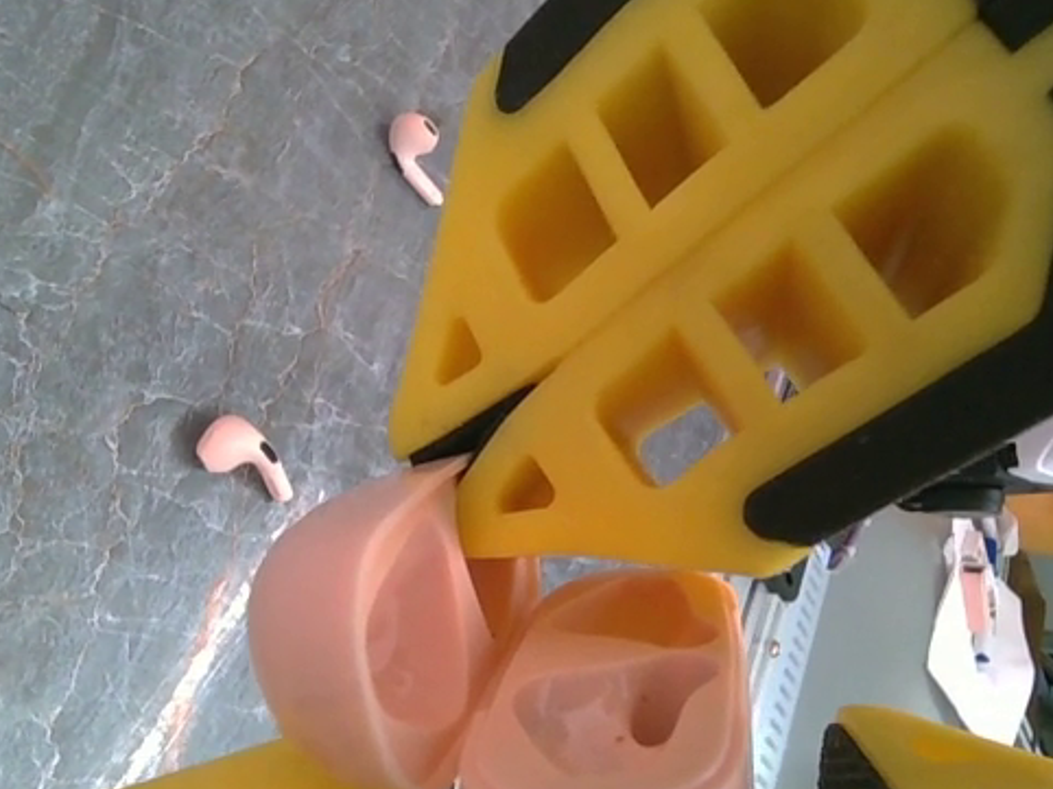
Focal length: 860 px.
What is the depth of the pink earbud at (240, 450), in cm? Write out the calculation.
True span: about 2.3 cm
Edge pixels: (204, 435), (282, 468)
Span in the image = sqrt((282 - 204)^2 + (468 - 435)^2) = 85 px
Depth = focal length * true span / span in the image = 860 * 2.3 / 85 = 23.3 cm
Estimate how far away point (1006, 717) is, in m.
0.849
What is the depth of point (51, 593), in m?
0.205
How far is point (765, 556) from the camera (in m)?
0.066
